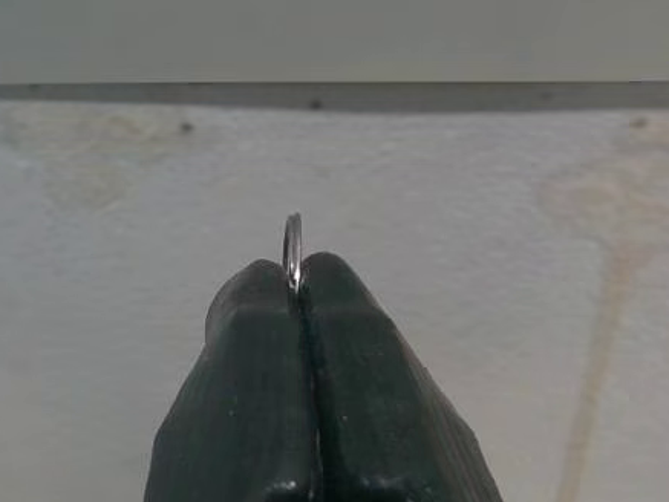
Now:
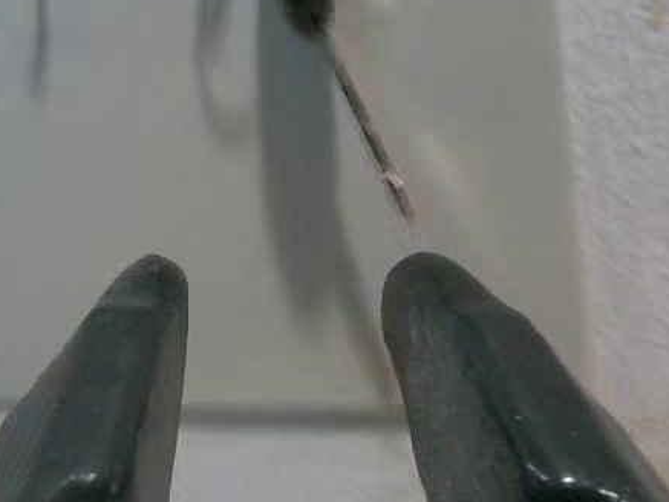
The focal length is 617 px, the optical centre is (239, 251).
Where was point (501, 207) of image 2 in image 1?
out of view
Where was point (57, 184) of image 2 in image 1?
out of view
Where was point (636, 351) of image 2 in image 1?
out of view
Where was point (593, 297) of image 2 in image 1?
out of view
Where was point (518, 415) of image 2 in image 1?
on the gripper
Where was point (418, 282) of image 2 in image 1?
on the gripper
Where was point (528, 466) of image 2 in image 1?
on the gripper
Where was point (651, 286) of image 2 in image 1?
out of view
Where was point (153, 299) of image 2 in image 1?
on the gripper
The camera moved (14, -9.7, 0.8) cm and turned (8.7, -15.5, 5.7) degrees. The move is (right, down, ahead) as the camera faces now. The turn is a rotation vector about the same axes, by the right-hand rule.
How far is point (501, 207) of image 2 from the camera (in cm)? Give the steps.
In image 1: out of view, so can't triangulate
Depth ≈ 14.1 cm
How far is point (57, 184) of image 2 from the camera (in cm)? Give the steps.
In image 1: out of view, so can't triangulate
Depth ≈ 19.3 cm
